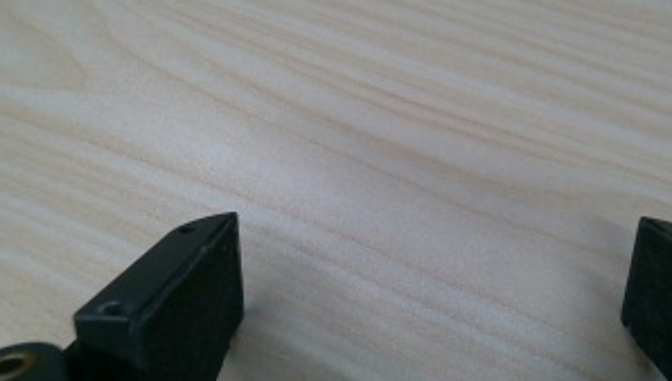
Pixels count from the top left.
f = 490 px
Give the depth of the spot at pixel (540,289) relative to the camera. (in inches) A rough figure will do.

4in

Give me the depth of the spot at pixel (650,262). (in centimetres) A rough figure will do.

8cm

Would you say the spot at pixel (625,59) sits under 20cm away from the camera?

Yep

